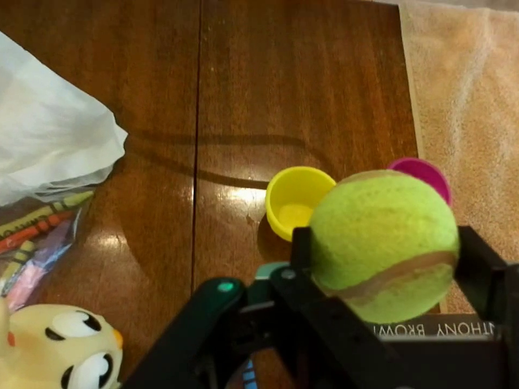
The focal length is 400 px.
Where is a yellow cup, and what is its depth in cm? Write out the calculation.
Pixel: (293, 207)
Edges: (272, 228), (313, 167)
Size in pixels = √((313 - 272)² + (228 - 167)²) = 73 px
Actual size ≈ 5.7 cm
Distance from the camera = focal length · actual size / size in pixels = 400 · 5.7 / 73 = 31.2 cm
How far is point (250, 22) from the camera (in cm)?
39.6
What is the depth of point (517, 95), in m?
0.432
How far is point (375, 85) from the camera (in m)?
0.398
